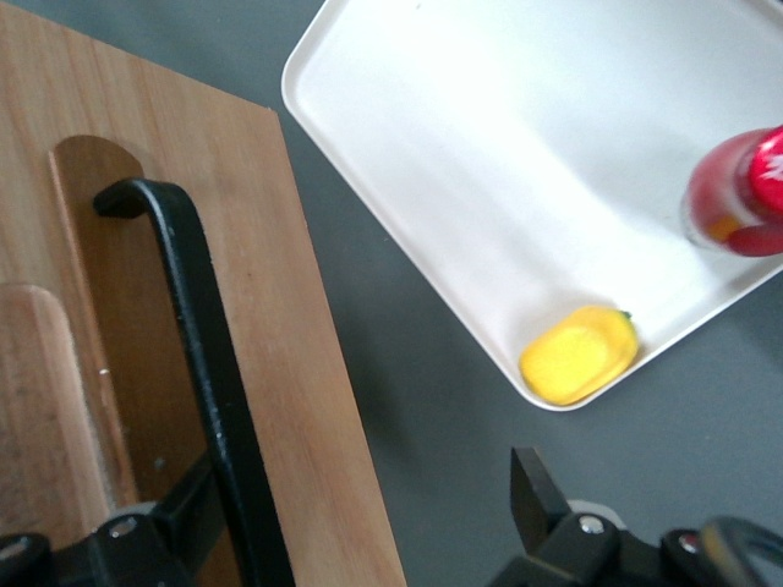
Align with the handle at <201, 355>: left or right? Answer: left
